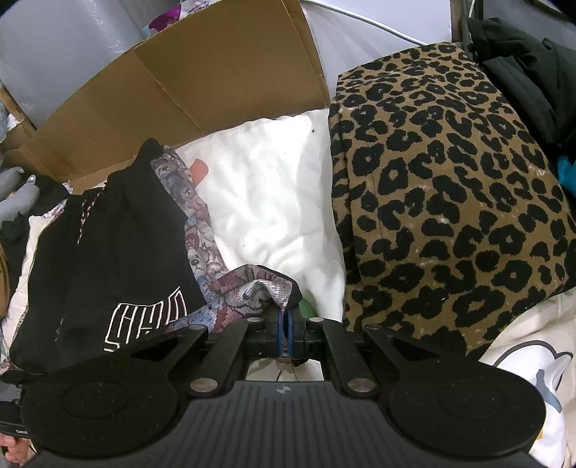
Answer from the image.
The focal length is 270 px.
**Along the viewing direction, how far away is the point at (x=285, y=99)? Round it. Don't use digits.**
thirty-six centimetres

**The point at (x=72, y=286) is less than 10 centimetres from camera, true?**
no

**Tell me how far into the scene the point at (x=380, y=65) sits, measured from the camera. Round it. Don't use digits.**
twenty-six centimetres

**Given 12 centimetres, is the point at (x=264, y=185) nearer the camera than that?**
no

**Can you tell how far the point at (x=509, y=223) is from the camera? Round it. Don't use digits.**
thirteen centimetres

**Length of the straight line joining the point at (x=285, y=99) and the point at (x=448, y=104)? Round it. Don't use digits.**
twenty-five centimetres

